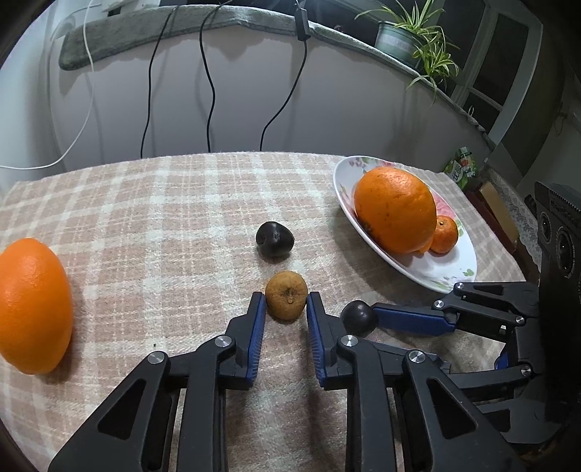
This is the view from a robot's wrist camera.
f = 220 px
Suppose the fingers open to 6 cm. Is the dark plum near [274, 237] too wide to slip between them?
No.
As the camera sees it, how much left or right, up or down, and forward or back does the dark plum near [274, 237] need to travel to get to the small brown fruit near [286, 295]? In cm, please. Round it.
1 to the right, then 3 down, then 3 back
